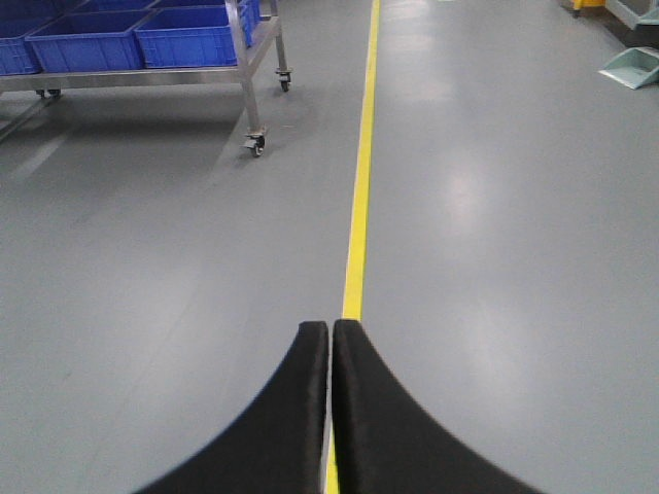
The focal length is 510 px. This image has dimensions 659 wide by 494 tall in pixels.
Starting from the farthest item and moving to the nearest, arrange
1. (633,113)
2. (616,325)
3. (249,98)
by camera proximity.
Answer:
1. (633,113)
2. (249,98)
3. (616,325)

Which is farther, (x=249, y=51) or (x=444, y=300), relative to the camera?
(x=249, y=51)

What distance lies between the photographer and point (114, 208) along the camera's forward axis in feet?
6.685

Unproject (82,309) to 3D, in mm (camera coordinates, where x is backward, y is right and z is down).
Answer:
(-1592, -764, 248)

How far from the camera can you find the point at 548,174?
1.993 metres

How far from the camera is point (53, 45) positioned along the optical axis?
7.038ft

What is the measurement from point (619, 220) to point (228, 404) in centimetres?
140.1

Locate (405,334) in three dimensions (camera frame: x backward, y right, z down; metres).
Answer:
(-1.413, 0.213, 0.293)

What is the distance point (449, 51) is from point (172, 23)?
166.9cm

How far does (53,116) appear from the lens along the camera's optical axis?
279.7 centimetres

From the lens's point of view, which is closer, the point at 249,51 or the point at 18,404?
the point at 18,404

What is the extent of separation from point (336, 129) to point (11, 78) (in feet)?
4.685

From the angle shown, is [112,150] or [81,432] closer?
[81,432]

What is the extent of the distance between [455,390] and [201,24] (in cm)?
197.7

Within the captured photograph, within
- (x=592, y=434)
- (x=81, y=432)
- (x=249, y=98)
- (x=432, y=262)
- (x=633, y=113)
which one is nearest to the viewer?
(x=592, y=434)

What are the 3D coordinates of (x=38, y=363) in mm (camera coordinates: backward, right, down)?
(-1435, -812, 377)

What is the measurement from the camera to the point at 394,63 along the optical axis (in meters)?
3.054

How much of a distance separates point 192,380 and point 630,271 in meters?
1.316

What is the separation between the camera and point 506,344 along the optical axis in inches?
53.64

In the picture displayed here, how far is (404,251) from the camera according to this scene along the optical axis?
1.693m

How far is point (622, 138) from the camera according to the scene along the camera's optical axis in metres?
2.172

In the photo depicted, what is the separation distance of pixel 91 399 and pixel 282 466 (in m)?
1.462

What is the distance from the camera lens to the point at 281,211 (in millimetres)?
1928
